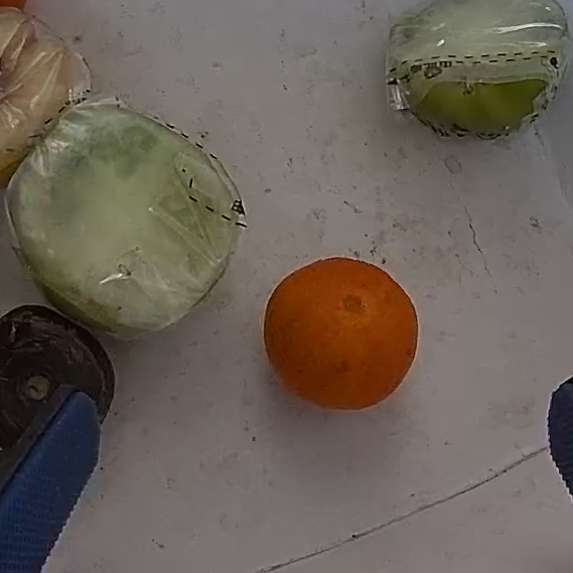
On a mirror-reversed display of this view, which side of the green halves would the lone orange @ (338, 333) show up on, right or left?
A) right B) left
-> B
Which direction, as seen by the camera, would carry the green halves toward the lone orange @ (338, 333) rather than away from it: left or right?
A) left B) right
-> B
